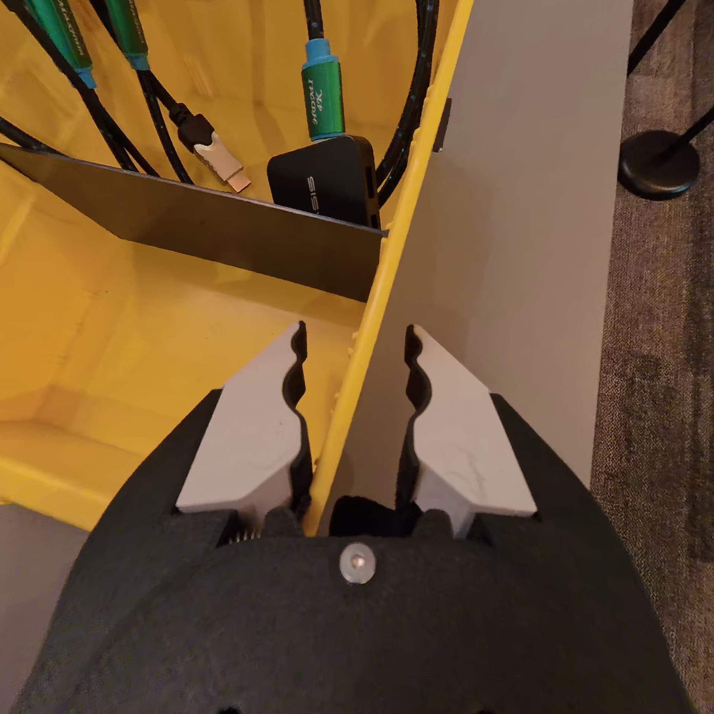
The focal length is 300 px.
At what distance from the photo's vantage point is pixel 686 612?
0.715 meters

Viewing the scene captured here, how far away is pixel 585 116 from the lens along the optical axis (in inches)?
8.37

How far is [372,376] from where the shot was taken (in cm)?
18.4

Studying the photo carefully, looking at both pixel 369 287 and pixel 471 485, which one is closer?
pixel 471 485

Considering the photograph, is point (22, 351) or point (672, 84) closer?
point (22, 351)

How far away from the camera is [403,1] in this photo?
153 millimetres

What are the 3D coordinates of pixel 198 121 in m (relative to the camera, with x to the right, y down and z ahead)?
(-0.096, -0.142, 0.181)

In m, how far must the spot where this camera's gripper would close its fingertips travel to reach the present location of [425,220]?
0.104

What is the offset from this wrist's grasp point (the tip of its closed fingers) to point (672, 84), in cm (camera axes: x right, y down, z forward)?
(108.0, -91.9, 87.4)

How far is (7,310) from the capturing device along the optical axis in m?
0.162

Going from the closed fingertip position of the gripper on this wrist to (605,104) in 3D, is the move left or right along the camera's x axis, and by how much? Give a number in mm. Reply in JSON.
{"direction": "right", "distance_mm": 177}

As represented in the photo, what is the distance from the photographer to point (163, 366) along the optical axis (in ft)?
0.627

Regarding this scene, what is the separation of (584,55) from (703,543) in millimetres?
1104

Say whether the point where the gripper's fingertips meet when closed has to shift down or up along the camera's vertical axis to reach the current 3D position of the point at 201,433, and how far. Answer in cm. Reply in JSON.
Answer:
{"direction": "down", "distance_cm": 3.5}

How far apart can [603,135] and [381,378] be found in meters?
0.231

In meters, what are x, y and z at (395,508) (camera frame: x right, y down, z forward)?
(0.022, 0.085, 0.168)

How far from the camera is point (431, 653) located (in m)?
0.041

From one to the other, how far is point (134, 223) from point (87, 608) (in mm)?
197

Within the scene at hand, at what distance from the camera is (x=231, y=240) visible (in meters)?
0.164

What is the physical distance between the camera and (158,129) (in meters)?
0.167

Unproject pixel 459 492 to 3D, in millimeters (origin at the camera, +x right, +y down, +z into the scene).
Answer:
(22, 29, 64)

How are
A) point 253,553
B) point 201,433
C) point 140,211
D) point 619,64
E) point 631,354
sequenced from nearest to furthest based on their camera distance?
point 253,553
point 201,433
point 140,211
point 619,64
point 631,354

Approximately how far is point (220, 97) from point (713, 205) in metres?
1.424

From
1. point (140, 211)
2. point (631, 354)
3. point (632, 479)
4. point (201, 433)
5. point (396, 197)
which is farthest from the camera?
point (631, 354)

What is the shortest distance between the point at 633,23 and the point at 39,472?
1.950 m

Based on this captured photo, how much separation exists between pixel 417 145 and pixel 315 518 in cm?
12.9

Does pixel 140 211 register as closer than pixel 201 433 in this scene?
No
